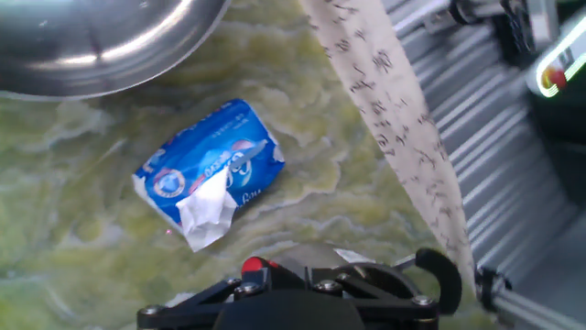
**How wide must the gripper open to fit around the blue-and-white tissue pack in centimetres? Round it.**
14

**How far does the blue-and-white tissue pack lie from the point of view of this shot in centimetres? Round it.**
44

